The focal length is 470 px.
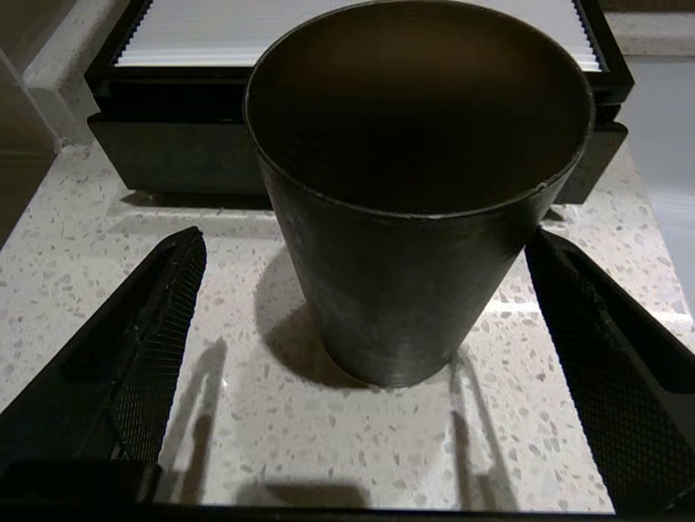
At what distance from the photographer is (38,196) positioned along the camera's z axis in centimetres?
23.9

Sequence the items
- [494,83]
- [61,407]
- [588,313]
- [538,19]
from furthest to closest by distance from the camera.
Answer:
1. [538,19]
2. [494,83]
3. [588,313]
4. [61,407]

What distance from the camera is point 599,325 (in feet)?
0.31

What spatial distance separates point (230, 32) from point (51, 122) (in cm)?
12.0

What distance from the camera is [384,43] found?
0.13m

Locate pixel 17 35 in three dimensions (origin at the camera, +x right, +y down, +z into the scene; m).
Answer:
(-0.161, -0.110, 0.221)

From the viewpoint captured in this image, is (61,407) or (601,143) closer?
(61,407)

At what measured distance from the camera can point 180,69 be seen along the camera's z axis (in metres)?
0.19

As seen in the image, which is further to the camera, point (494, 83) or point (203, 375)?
point (203, 375)

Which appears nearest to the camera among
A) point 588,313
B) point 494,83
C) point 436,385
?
point 588,313

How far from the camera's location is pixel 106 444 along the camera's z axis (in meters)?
0.07

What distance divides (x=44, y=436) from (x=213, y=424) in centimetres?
11.2

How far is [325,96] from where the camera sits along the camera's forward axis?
131 mm

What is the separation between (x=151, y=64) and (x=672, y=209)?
41.8 centimetres

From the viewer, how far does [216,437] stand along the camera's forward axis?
0.17m

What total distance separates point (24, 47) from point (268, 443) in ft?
0.74

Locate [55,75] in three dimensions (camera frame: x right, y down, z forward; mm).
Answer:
(-149, -94, 232)

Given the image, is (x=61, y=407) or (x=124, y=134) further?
(x=124, y=134)

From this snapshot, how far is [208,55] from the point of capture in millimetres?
192

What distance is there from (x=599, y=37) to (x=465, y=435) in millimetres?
165

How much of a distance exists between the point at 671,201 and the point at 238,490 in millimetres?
421

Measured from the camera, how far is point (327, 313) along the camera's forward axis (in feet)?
0.45

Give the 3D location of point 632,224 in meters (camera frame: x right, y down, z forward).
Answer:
(0.132, -0.017, 0.224)
